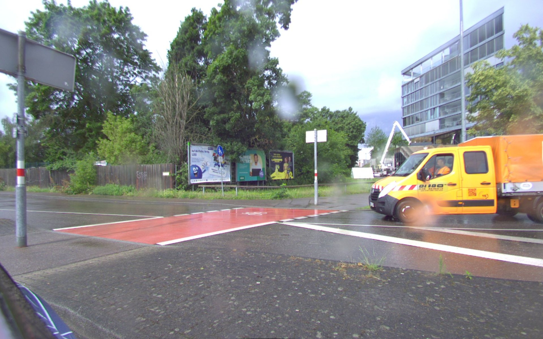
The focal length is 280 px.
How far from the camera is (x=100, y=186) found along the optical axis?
2056 cm

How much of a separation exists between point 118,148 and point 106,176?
7.51 ft

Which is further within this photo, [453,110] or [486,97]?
[453,110]

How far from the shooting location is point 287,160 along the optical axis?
1068 inches

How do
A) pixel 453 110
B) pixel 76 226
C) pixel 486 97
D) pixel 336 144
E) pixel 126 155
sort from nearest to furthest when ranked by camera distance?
pixel 76 226 → pixel 486 97 → pixel 126 155 → pixel 336 144 → pixel 453 110

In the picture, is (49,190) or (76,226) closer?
(76,226)

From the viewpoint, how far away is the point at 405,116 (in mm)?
78285

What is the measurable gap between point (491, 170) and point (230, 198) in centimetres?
1133

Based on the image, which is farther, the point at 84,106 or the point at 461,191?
the point at 84,106

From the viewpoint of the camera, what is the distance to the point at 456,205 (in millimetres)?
7992

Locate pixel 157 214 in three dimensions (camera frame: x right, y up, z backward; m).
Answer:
(-7.01, -2.89, -18.07)

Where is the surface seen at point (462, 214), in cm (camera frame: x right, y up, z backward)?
(557, -127, -805)

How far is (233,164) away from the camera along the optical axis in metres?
23.4

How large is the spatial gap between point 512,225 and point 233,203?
1036 cm

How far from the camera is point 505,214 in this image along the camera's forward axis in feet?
26.0

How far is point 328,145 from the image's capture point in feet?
97.2

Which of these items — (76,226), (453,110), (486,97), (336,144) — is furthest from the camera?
(453,110)

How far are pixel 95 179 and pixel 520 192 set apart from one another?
23.5 m

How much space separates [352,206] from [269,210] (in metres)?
3.84

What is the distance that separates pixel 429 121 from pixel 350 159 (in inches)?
837

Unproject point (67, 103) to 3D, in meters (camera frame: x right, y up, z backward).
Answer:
(-22.42, 7.13, -31.69)

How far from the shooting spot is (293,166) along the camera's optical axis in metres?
27.8

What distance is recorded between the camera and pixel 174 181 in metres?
18.0
